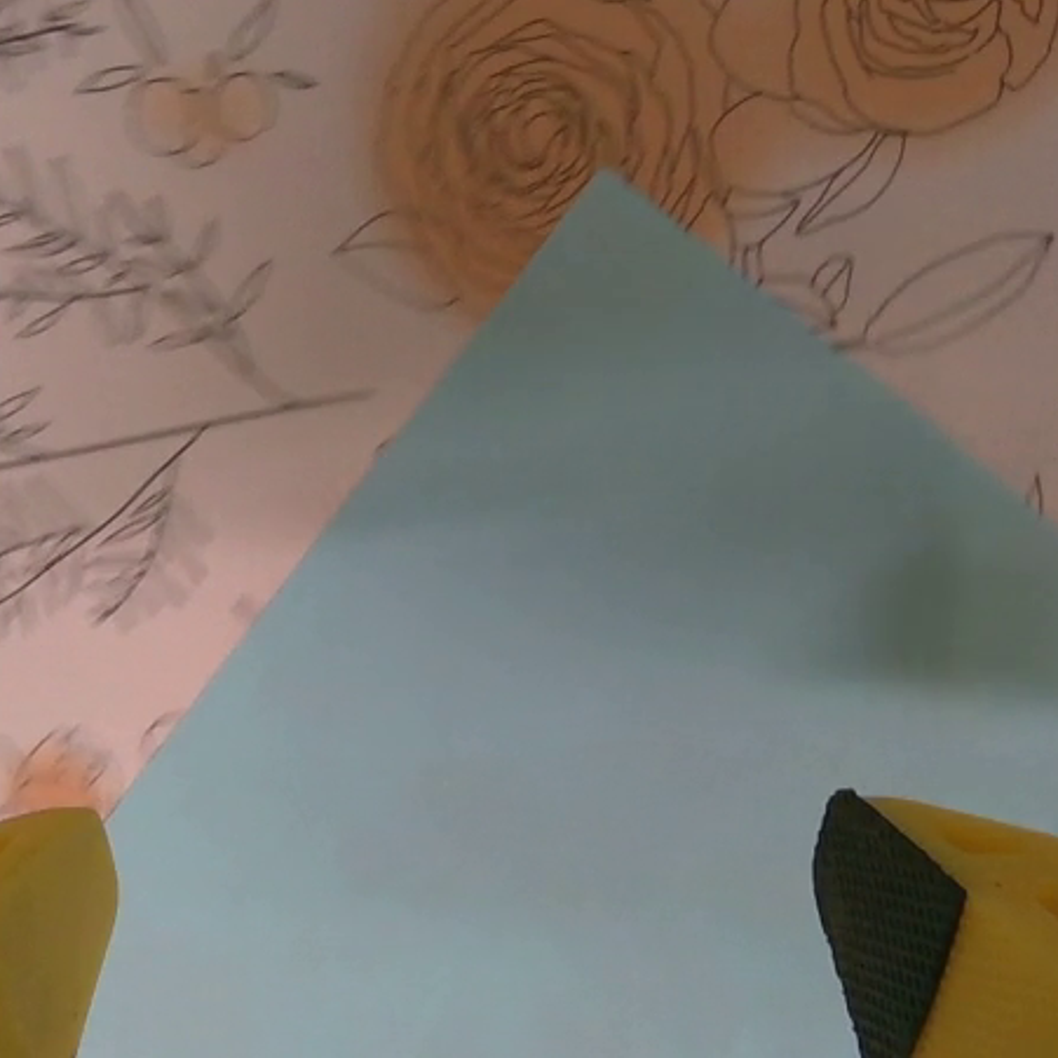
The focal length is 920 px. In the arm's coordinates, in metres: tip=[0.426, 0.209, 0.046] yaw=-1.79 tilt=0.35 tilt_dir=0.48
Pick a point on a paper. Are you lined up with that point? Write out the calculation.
Paper: at (641, 707)
Going straight down, the gripper lands at: (519, 725)
Error right in the image ≈ 0.017 m
Error up in the image ≈ 0.004 m
Image right, in the arm's axes = (cos(yaw), sin(yaw)) = (cos(-1.79), sin(-1.79)) = (-0.217, -0.976)
Image up, in the arm's axes = (-sin(yaw), cos(yaw)) = (0.976, -0.217)
Move = error right · image right + error up · image up = 0.017 · (-0.217, -0.976) + 0.004 · (0.976, -0.217) = (0.000, -0.017) m
New position = tip + move = (0.426, 0.209) + (0.000, -0.017) = (0.426, 0.192) m
Length of the move = √(0.000² + (-0.017)²) = 0.017 m
Lined up (within 0.02 m)? 0.017 < 0.02, so yes
